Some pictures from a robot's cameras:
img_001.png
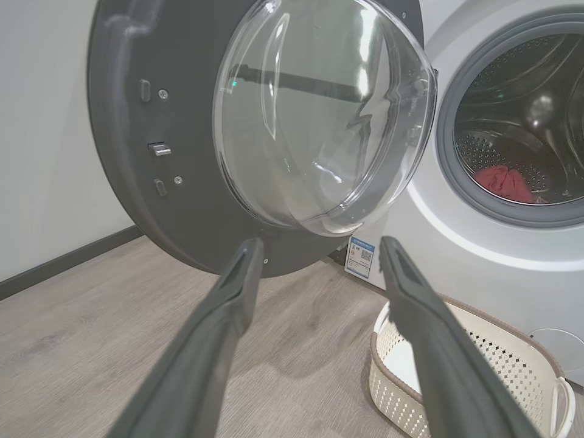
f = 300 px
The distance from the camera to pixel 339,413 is 55 cm.
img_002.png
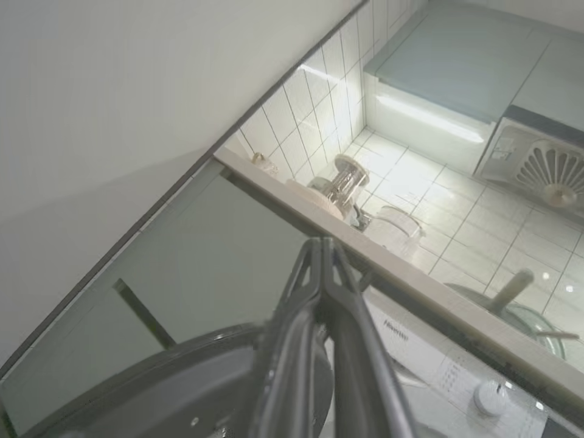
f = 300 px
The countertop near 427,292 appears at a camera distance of 52 cm.
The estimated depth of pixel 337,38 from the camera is 93 cm.
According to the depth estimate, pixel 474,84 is 90 cm from the camera.
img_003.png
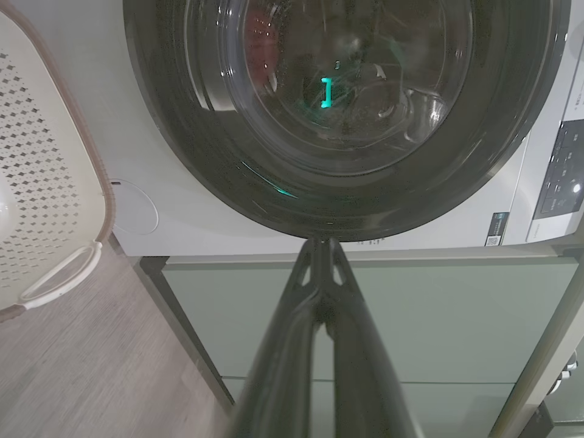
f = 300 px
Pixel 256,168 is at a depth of 42 cm.
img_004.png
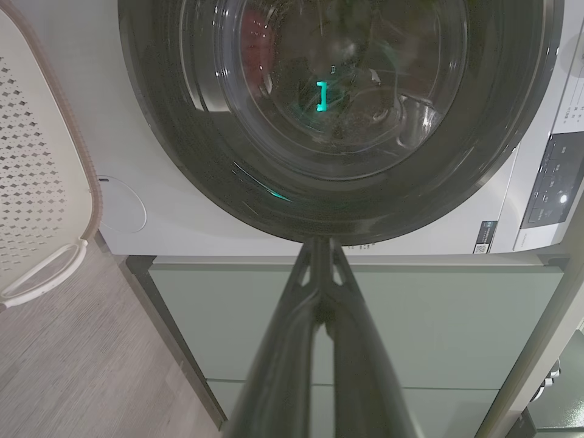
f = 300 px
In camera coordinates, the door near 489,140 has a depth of 34 cm.
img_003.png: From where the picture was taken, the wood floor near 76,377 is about 54 cm away.
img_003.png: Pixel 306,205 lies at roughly 43 cm from the camera.
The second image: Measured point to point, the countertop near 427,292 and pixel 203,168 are 65 cm apart.
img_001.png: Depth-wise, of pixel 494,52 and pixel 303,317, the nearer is pixel 494,52.
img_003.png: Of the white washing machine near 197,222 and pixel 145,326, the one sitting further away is pixel 145,326.
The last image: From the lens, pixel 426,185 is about 39 cm away.
